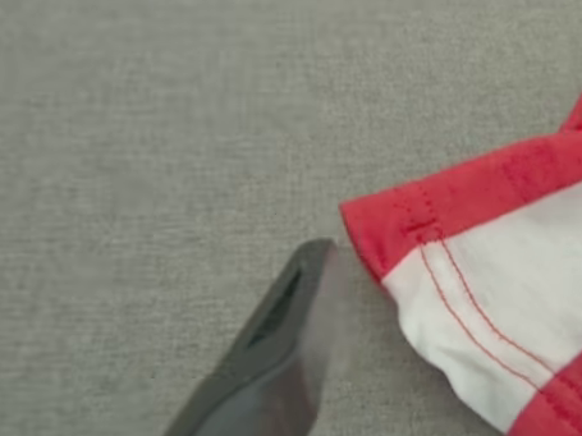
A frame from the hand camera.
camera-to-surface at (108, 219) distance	187 millimeters
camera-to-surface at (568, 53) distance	214 millimeters
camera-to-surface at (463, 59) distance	216 millimeters
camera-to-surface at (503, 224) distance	144 millimeters
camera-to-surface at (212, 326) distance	163 millimeters
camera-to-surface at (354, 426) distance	144 millimeters
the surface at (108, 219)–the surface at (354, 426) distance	88 millimeters
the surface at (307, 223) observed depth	179 millimeters
